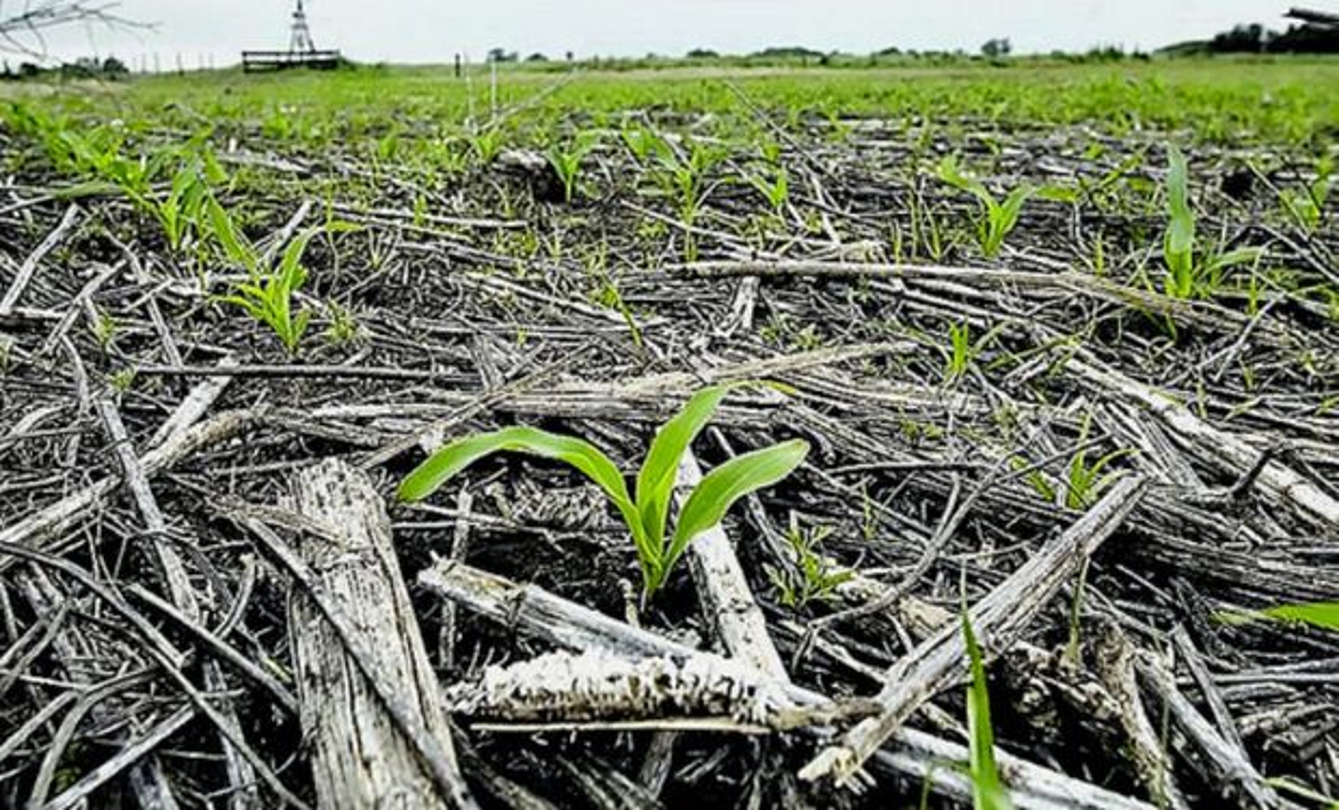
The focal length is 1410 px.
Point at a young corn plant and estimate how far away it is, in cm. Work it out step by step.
Pixel: (651, 480)
Endpoints: (417, 467), (780, 480)
Size in the image = sqrt((780 - 417)**2 + (480 - 467)**2) = 363 px
True size ~ 13.9 cm
Depth = focal length * true size / size in the image = 1410 * 13.9 / 363 = 54.0 cm
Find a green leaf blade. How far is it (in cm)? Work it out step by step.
Pixel: (670, 459)
Endpoints: (642, 523), (705, 389)
Size in the image = sqrt((705 - 642)**2 + (523 - 389)**2) = 148 px
True size ~ 5.6 cm
Depth = focal length * true size / size in the image = 1410 * 5.6 / 148 = 53.4 cm
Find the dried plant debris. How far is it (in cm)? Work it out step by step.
Pixel: (620, 690)
Endpoints: (448, 690), (798, 707)
Size in the image = sqrt((798 - 448)**2 + (707 - 690)**2) = 350 px
True size ~ 11.4 cm
Depth = focal length * true size / size in the image = 1410 * 11.4 / 350 = 45.9 cm
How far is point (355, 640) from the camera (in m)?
0.491
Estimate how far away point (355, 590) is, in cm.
52.0
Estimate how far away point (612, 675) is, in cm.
46.0
